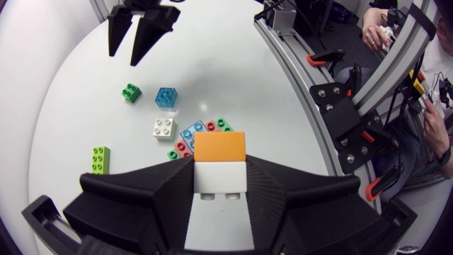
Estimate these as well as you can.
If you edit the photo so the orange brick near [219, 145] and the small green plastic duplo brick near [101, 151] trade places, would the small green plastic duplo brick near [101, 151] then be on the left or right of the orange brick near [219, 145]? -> right
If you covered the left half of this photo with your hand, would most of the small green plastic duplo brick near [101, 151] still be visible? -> no
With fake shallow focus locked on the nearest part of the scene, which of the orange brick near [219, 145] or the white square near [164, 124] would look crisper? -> the orange brick
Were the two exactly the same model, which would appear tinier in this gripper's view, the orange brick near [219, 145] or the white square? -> the white square
